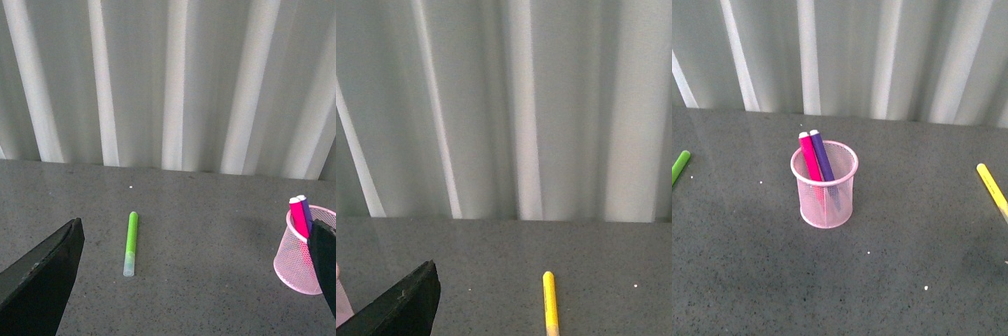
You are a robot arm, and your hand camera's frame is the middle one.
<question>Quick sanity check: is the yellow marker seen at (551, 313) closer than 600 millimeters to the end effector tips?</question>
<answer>Yes</answer>
